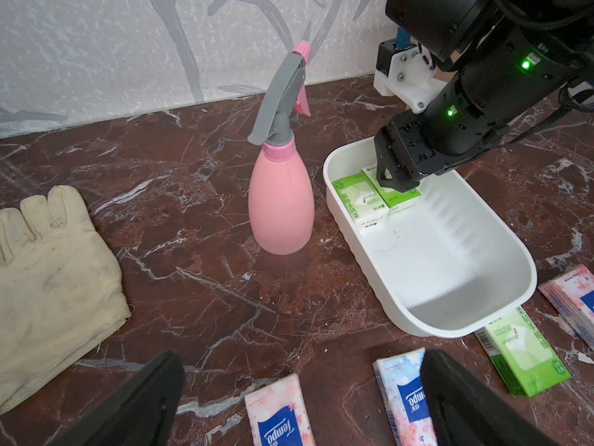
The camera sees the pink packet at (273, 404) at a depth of 224mm.
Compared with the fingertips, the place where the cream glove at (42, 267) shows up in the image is higher.
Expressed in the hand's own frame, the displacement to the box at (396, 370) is 91mm to the right, 142mm down and 92mm forward.
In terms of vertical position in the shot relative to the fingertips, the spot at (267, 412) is further down.
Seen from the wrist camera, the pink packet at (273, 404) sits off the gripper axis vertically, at 151mm down.
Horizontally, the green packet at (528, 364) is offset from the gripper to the right.
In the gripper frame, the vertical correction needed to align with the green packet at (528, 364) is 140mm down.
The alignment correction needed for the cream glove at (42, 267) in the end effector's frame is 320mm to the left and 102mm down.
